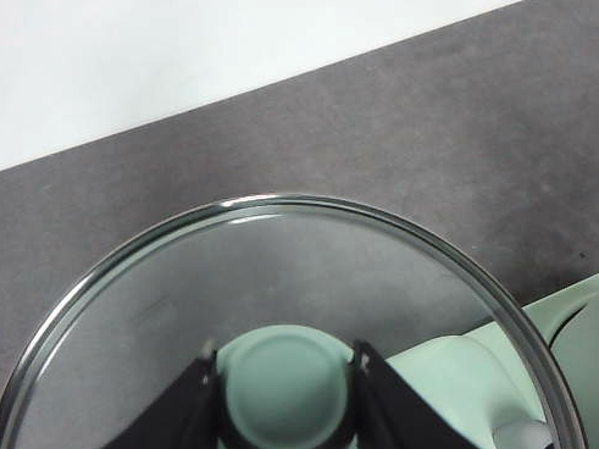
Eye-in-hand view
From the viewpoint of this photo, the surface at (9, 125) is 46 cm away.
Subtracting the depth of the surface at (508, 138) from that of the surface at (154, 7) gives -9 cm.
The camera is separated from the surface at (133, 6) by 43 cm.
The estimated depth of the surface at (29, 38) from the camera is 41 cm.
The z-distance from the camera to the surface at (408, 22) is 58 cm.
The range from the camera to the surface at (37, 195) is 49 cm.
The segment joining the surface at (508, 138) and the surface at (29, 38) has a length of 41 cm.
